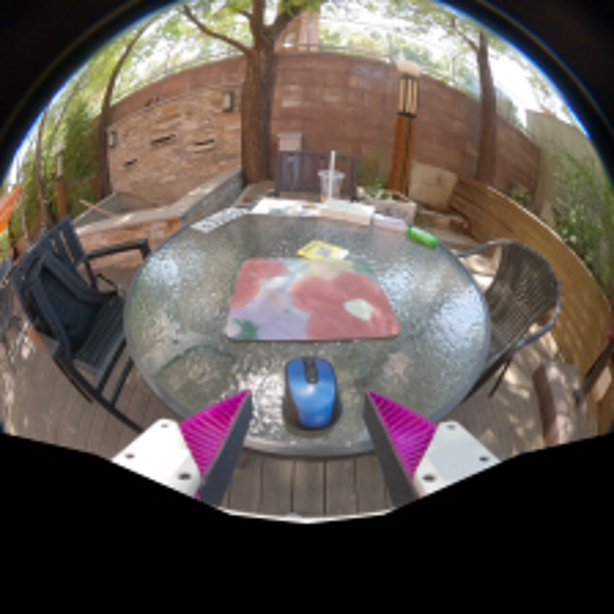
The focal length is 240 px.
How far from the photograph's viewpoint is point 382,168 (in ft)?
10.024

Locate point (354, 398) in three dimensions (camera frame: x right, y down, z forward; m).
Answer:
(0.055, 0.108, 0.262)

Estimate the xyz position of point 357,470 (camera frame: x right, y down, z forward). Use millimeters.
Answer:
(195, 637, 756)

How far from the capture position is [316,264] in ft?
1.546

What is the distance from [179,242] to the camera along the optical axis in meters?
0.537

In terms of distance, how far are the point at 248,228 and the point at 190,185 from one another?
3332 mm

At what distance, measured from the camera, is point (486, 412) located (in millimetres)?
917

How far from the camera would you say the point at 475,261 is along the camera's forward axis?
220.3 cm

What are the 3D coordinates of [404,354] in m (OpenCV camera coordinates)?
(0.135, 0.068, 0.312)

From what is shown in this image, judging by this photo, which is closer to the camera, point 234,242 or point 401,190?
point 234,242

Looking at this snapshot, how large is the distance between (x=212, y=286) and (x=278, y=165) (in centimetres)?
117.1

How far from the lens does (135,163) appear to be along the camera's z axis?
102.30 inches

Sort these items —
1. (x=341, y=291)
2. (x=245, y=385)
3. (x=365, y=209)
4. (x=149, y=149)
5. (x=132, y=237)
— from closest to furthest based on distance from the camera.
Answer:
(x=245, y=385)
(x=341, y=291)
(x=365, y=209)
(x=132, y=237)
(x=149, y=149)

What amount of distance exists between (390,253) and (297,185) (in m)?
1.031

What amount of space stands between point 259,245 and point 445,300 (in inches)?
16.25

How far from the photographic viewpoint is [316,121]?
2652mm

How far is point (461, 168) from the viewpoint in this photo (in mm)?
2850

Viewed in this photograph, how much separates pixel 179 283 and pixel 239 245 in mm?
174

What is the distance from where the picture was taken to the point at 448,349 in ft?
1.051

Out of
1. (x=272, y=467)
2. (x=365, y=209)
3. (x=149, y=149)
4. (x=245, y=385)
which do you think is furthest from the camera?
(x=149, y=149)

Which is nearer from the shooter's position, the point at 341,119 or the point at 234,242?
the point at 234,242

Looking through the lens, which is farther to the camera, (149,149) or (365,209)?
(149,149)

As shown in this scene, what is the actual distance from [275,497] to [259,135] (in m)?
3.643
